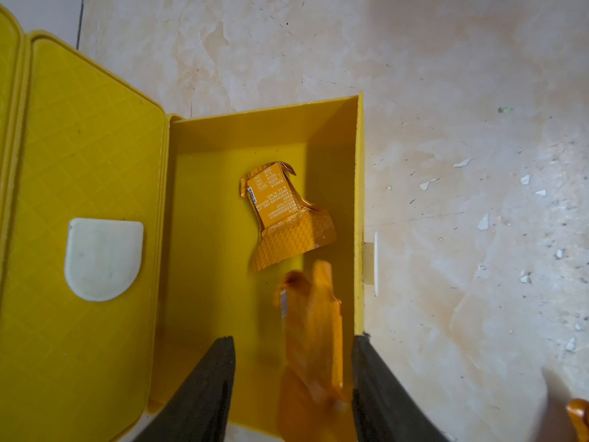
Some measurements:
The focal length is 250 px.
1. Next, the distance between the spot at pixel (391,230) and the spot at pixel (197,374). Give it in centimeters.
About 15.8 centimeters
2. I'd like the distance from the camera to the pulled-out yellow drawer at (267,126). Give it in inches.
About 7.3 inches
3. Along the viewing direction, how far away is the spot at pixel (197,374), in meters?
About 0.074 meters
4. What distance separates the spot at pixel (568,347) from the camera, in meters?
About 0.155 meters
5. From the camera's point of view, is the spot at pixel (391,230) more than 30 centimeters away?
Nope
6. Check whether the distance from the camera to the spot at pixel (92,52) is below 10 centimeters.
Nope
